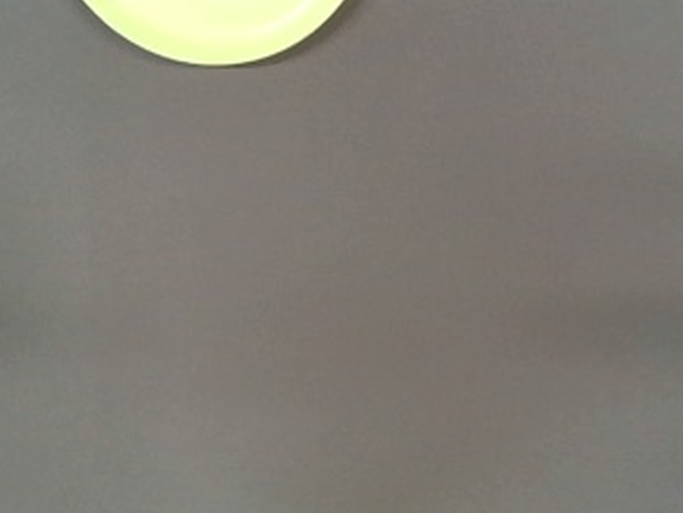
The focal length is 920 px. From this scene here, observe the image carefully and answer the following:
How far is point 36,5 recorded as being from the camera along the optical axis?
1.763 feet

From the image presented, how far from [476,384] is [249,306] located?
0.16m

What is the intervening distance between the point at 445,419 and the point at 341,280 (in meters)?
0.12

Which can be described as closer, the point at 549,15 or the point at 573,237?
the point at 549,15

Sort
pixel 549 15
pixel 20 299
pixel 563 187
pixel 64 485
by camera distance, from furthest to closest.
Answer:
pixel 64 485, pixel 20 299, pixel 563 187, pixel 549 15

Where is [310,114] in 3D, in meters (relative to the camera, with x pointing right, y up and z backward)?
(-0.018, 0.086, -0.551)

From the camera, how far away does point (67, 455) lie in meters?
0.64

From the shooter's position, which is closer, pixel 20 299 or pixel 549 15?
pixel 549 15

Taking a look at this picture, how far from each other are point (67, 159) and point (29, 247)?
0.06 m

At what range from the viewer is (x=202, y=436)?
62.7cm

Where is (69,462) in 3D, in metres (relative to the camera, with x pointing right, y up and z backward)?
(-0.186, -0.141, -0.639)

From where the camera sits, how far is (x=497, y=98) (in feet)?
1.78

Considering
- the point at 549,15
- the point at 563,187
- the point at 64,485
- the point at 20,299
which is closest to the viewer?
the point at 549,15

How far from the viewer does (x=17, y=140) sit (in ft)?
1.85

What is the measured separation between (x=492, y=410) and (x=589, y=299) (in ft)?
0.33

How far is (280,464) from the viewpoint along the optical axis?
2.071 feet

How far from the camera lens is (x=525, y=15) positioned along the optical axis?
0.53 meters

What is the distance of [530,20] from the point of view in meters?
0.53

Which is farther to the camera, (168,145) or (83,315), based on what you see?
(83,315)

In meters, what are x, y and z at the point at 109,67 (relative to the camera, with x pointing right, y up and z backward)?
(-0.138, 0.113, -0.548)

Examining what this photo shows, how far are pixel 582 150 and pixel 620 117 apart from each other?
0.03m

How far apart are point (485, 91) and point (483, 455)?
0.25 metres

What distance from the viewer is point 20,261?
591 millimetres
